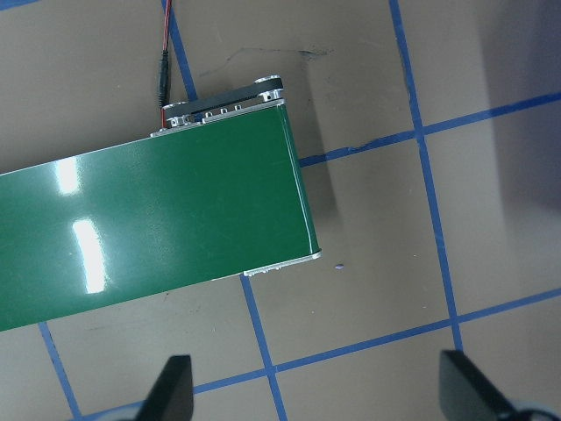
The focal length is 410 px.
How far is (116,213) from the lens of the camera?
0.40 meters

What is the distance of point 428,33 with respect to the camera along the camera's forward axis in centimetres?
44.9

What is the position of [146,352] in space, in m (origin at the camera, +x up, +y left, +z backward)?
(-0.173, 0.167, -0.493)

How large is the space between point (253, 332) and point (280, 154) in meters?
0.23

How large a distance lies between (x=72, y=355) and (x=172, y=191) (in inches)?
10.26

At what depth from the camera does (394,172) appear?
473 millimetres

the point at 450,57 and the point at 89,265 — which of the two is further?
the point at 450,57

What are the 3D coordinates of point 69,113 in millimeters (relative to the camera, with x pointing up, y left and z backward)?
(105, 233, -440)

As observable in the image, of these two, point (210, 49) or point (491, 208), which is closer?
point (210, 49)

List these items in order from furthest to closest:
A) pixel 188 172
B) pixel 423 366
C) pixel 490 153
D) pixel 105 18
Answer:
pixel 423 366 → pixel 490 153 → pixel 105 18 → pixel 188 172

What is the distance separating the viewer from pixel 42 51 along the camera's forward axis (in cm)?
42.8

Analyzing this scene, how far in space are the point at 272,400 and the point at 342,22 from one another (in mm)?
459

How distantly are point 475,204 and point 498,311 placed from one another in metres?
0.14

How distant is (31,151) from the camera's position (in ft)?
1.46

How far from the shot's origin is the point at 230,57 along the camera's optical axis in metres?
0.44

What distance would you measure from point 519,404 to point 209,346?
417 millimetres

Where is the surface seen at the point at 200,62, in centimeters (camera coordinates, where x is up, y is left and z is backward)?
(16.0, 9.1, -43.9)

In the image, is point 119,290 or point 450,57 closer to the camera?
point 119,290

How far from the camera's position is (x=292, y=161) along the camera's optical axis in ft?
1.30

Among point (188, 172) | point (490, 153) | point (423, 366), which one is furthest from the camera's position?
point (423, 366)

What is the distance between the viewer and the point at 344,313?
50.0 cm

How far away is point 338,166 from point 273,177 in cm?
10.5

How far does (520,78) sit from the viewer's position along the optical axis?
46.3 centimetres
